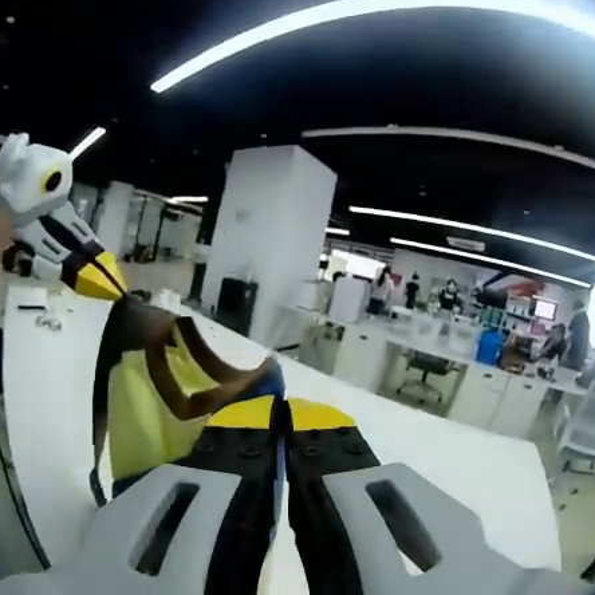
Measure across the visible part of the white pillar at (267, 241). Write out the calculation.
True size ≈ 136.7 cm
Endpoints: (215, 230), (319, 253)
Size in pixels = √((319 − 215)² + (253 − 230)²) = 107 px
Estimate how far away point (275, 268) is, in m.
3.085
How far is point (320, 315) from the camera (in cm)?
267.1
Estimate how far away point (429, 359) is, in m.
2.844
